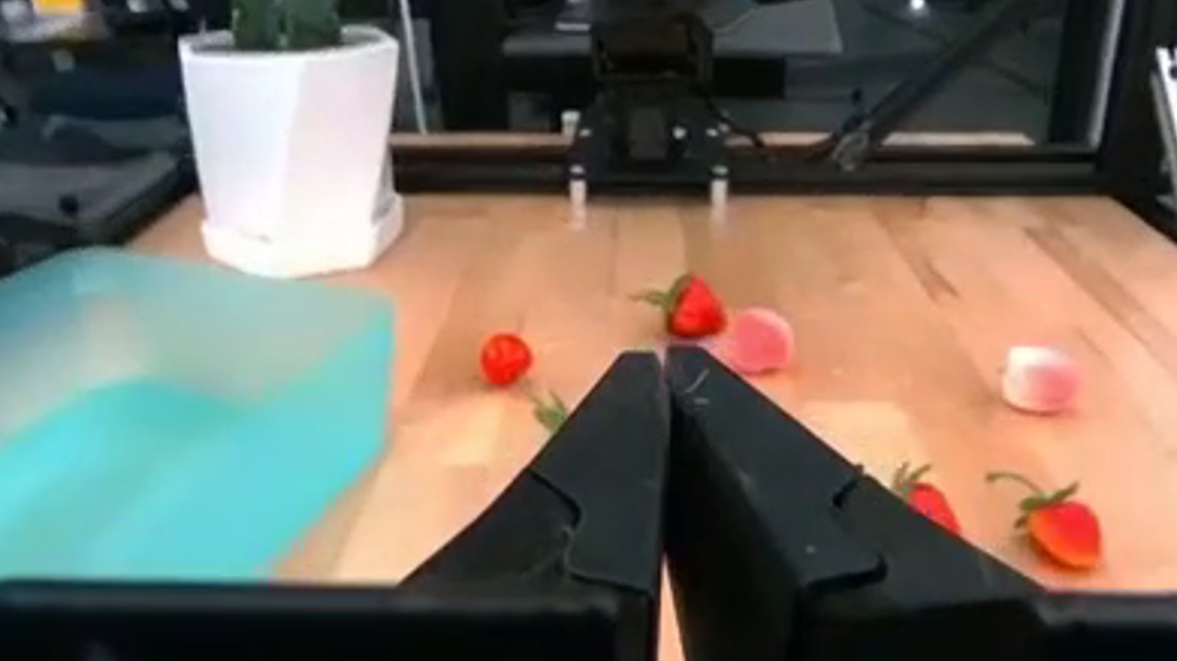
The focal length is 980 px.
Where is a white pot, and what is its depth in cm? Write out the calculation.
Position in the image: (294, 110)
Opposite edges: (198, 157), (388, 149)
Span in pixels = sqrt((388 - 198)^2 + (157 - 149)^2) = 190 px
True span: about 11.6 cm
Distance from the camera = focal length * true span / span in pixels = 980 * 11.6 / 190 = 59.8 cm
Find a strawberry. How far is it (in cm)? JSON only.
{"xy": [1057, 520], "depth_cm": 36.0}
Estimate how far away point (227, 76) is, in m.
0.571
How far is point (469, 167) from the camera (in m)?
0.797
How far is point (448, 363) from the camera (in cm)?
51.3
